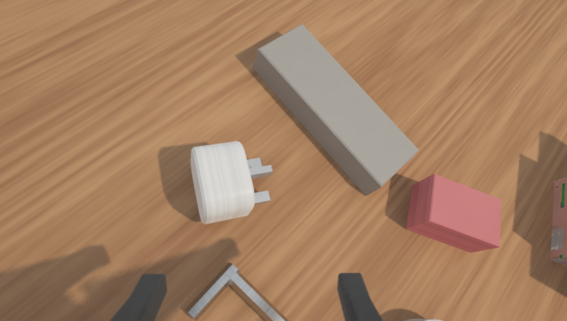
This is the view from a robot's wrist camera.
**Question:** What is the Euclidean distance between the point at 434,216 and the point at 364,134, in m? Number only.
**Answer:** 0.068

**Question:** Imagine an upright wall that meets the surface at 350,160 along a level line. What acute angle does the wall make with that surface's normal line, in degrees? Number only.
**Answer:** 90

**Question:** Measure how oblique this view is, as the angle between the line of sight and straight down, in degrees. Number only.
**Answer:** 26

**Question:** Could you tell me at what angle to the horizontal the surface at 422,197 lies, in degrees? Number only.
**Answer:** 90

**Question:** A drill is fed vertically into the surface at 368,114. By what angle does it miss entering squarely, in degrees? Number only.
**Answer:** 0

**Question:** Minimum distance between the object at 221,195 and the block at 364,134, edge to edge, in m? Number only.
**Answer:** 0.046

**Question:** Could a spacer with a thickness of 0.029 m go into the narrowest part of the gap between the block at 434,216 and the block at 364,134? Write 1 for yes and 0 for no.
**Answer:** 0

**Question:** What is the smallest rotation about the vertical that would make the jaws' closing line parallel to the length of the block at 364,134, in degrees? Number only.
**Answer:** 48

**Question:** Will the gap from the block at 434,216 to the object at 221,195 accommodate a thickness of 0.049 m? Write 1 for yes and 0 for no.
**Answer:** 1

